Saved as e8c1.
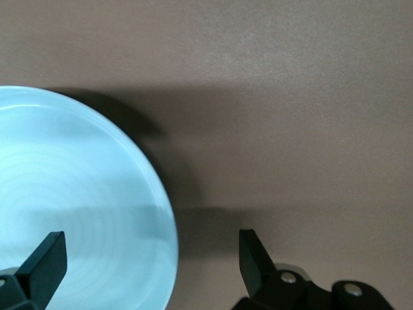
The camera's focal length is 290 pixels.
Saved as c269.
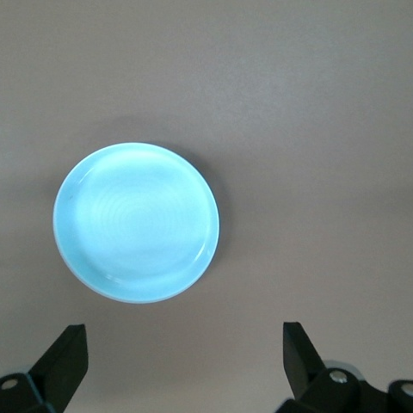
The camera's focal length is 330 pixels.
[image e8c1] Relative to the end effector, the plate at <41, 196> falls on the left.
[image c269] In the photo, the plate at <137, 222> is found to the left of the gripper.
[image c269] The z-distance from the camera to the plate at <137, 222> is 386 mm.
